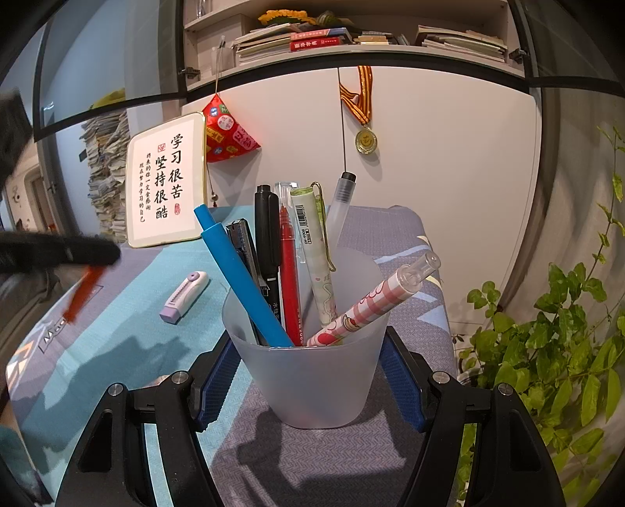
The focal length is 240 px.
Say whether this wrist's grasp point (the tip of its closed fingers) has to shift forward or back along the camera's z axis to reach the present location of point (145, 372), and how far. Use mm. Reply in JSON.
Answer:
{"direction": "forward", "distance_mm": 37}

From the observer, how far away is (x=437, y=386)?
0.068 meters

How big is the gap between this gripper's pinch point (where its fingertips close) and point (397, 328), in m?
0.099

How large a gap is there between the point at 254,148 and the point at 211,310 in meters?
0.516

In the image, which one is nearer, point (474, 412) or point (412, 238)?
point (474, 412)

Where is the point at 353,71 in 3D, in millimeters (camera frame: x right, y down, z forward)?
(101, -458, 420)

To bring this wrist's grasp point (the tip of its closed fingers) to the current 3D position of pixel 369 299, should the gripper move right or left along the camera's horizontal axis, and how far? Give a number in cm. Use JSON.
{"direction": "right", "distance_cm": 2.0}

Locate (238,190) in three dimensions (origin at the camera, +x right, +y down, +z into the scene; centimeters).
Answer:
(-22.1, -23.7, 69.6)

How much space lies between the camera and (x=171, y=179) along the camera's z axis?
35.9cm

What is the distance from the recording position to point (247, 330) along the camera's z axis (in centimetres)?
11.4

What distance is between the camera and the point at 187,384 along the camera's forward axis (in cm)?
6.8

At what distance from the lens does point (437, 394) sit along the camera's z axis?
2.60 inches

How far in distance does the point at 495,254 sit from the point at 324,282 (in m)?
0.679

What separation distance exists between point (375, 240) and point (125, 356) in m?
0.336

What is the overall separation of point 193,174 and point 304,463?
42.1 centimetres

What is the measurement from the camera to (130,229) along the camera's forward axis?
14.73 inches

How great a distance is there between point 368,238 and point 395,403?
23.3 cm

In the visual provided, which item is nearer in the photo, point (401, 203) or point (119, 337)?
point (119, 337)

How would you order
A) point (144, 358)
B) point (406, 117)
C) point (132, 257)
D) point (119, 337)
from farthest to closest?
1. point (406, 117)
2. point (132, 257)
3. point (119, 337)
4. point (144, 358)

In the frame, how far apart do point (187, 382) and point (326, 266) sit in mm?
77

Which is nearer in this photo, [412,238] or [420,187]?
[412,238]

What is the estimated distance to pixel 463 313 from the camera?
68.3cm

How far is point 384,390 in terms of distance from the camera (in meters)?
0.149

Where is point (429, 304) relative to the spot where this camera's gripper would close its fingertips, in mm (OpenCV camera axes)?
(112, 0, 80)

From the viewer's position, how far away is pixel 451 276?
24.79 inches

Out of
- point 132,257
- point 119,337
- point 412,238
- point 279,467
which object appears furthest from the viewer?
point 132,257

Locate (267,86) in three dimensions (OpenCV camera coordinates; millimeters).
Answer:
(-111, -470, 492)
